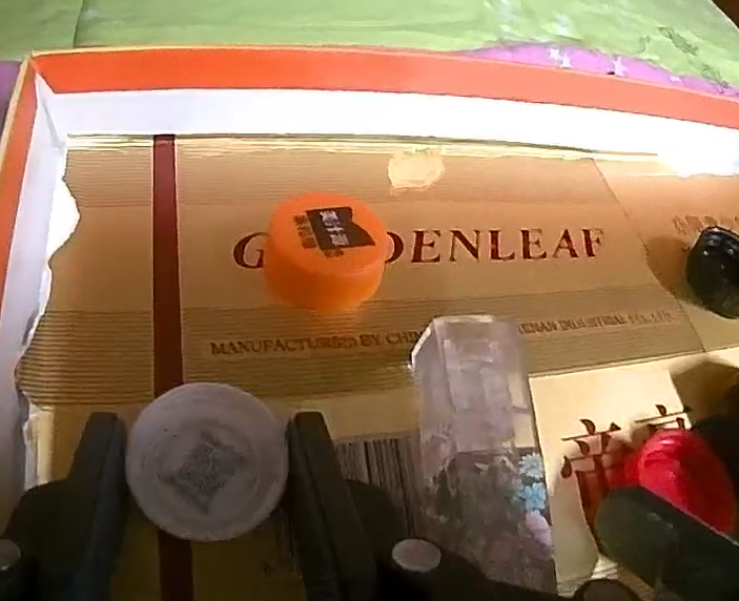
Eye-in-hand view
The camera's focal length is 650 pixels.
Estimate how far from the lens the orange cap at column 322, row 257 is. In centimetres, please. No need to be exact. I'd estimate 15 centimetres.
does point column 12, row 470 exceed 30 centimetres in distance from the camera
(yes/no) no
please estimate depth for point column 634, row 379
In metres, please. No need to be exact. Roughly 0.16 metres.
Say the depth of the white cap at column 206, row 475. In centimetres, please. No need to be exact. It's 11 centimetres away.
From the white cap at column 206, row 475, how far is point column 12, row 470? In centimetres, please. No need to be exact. Roughly 4 centimetres in a straight line.
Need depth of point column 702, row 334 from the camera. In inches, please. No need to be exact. The depth is 7 inches.
